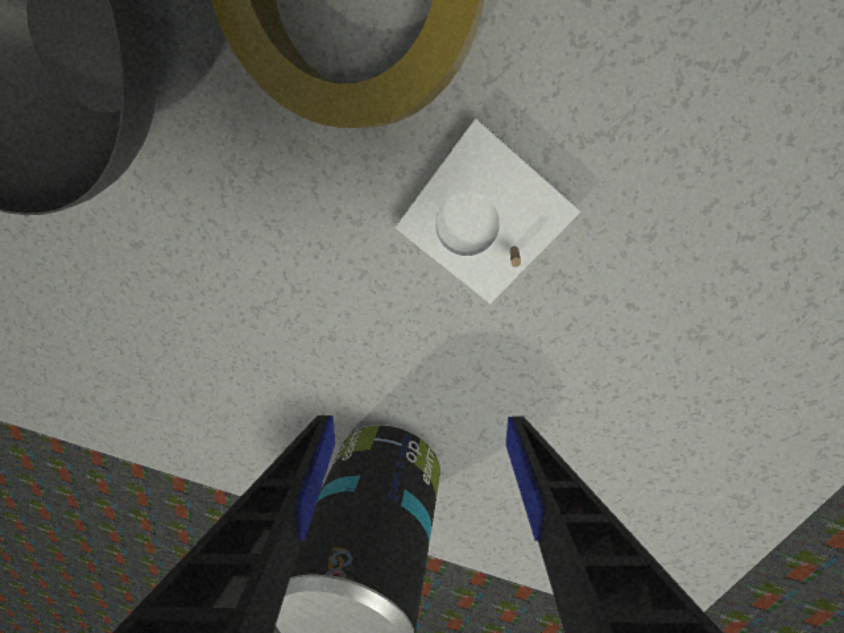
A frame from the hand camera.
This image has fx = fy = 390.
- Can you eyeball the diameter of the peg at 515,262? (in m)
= 0.004
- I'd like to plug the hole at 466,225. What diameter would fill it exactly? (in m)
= 0.031
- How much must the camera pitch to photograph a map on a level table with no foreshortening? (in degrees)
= 28
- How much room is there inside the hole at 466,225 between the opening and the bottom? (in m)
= 0.006
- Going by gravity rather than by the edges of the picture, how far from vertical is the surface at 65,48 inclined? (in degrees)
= 90
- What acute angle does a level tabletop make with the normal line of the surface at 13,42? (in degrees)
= 51
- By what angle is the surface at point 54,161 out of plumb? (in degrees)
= 41
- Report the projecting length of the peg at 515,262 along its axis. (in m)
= 0.018
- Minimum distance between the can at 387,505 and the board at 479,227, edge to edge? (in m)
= 0.112
